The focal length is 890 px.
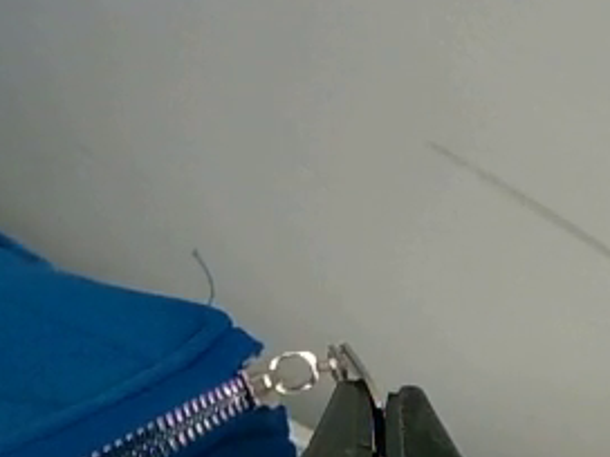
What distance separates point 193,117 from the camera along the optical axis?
0.294 m

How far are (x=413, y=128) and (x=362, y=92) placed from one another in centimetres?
2.1

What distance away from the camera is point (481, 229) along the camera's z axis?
309 millimetres

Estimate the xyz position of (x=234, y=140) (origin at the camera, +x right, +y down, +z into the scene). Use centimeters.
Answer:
(-2.3, -2.9, 29.8)

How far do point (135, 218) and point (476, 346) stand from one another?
0.144 m

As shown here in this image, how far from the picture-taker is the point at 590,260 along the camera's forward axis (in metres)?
0.312

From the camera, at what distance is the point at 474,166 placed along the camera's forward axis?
28.8 centimetres

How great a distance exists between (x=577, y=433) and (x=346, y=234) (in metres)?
0.162

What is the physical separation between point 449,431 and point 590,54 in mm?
213

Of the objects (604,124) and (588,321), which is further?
(588,321)

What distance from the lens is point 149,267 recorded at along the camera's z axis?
351mm

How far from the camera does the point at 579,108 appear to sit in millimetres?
264

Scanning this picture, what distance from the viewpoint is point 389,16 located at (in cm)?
25.3

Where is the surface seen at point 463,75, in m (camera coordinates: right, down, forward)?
(0.048, -0.046, 0.263)

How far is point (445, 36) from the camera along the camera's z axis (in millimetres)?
254

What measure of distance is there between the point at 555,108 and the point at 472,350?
130 millimetres

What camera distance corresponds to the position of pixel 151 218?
13.05 inches

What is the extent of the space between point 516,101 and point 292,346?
0.156m

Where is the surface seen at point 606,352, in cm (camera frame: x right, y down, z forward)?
(12.4, 5.1, 35.0)

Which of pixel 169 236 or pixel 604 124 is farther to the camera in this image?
pixel 169 236
